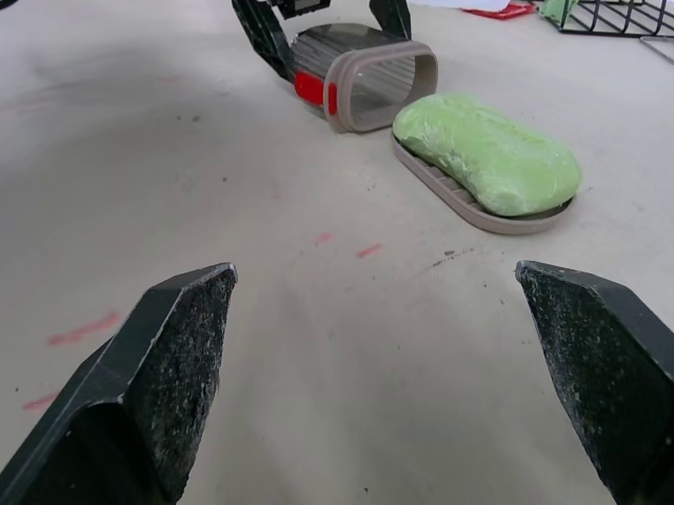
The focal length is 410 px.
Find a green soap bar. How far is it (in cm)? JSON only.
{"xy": [516, 170], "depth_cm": 16.4}
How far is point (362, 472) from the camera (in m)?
0.095
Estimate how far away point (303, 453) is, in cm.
9.8
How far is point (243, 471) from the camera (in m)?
0.093
